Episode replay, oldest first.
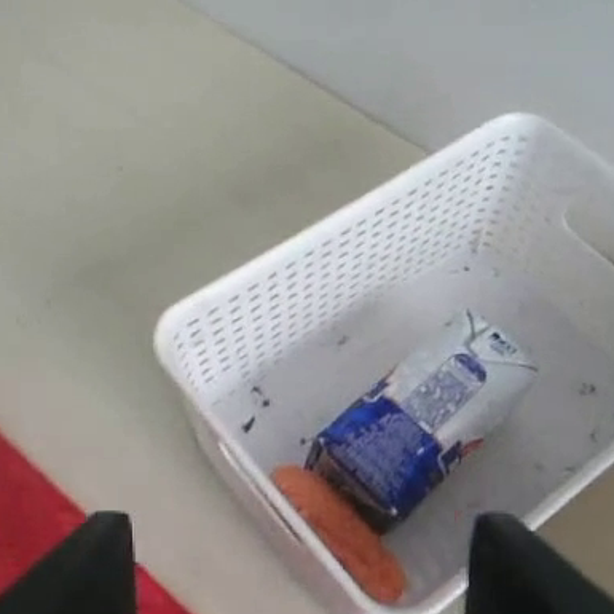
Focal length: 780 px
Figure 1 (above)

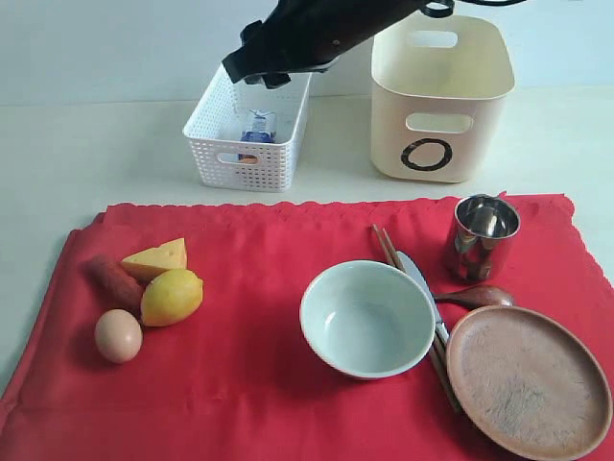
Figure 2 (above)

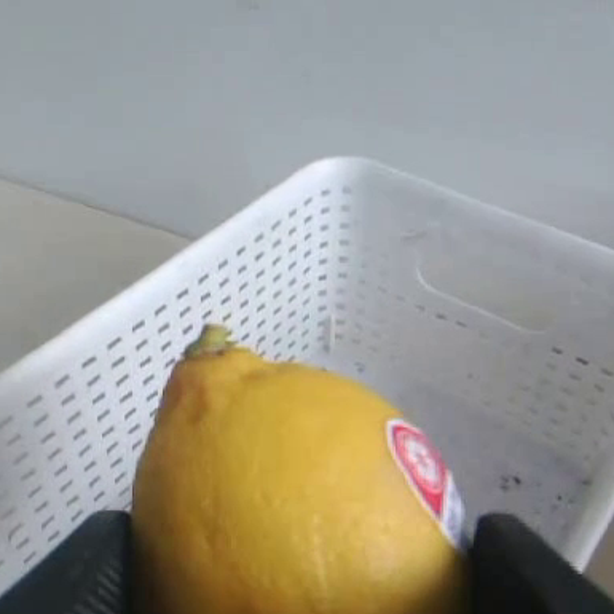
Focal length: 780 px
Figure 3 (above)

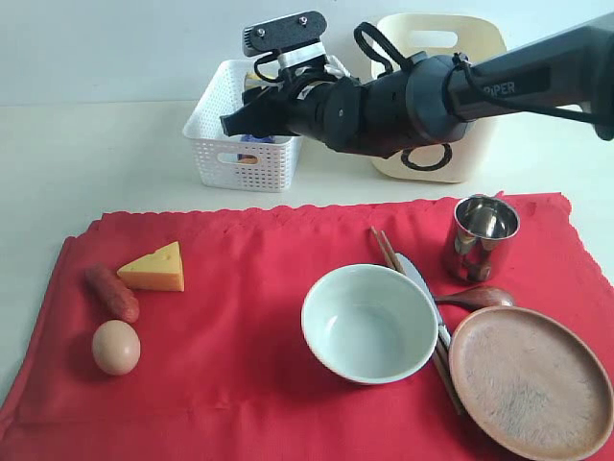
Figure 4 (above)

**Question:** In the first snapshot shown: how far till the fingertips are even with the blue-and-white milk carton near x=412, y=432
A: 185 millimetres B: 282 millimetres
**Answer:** A

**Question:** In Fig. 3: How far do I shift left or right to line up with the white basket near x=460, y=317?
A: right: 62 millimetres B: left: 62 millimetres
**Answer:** A

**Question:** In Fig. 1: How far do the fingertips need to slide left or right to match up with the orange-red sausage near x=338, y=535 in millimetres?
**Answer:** right: 17 millimetres

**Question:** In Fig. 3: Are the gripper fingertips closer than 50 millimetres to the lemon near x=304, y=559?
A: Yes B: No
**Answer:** A

